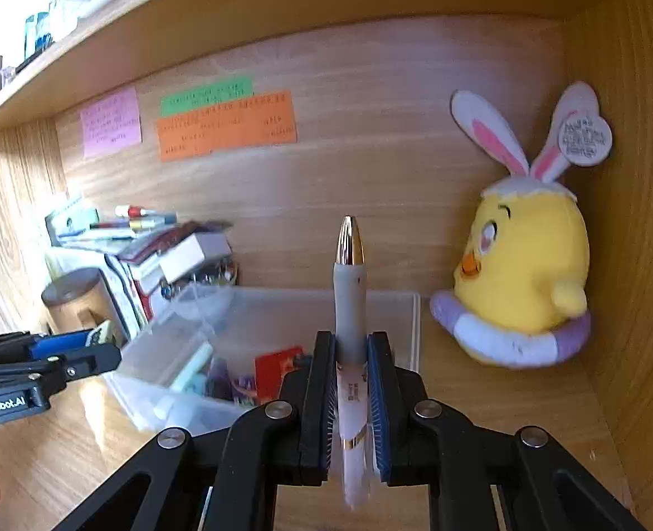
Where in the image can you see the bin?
[412,329]

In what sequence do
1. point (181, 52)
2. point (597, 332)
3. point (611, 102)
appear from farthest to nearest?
point (181, 52), point (597, 332), point (611, 102)

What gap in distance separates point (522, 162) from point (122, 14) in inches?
14.71

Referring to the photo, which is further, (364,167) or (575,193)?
(364,167)

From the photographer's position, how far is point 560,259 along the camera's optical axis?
0.723ft

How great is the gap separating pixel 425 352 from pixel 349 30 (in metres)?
0.36

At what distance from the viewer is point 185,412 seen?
234mm

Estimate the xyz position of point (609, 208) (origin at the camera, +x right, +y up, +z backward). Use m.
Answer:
(0.248, 0.049, -0.224)

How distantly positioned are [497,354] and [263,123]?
0.35 m

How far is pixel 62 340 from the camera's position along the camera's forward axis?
0.622ft

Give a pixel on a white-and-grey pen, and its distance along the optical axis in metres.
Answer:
(350, 311), 0.112 metres

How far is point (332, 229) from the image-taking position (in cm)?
42.6

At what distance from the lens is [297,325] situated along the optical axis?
361 mm

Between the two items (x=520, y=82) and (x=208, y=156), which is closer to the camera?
(x=520, y=82)

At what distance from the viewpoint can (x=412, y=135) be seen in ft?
1.16

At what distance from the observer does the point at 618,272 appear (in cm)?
21.4

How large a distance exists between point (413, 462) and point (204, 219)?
45.7 centimetres

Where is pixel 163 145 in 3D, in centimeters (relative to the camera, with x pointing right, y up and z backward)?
(-23.1, 16.7, -42.6)

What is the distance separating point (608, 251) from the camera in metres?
0.23
